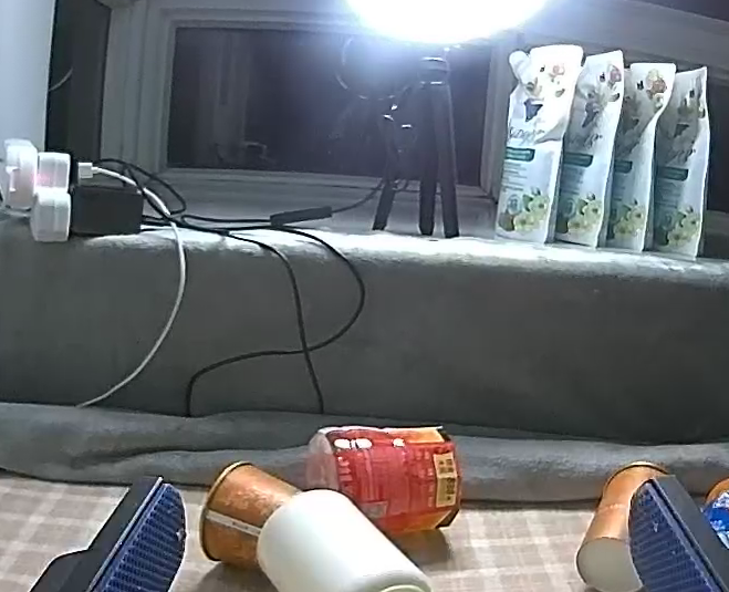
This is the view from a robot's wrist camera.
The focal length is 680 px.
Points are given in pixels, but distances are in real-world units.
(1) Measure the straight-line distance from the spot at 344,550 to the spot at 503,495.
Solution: 22.0 centimeters
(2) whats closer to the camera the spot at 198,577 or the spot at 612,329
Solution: the spot at 198,577
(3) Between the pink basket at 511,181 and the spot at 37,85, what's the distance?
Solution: not visible
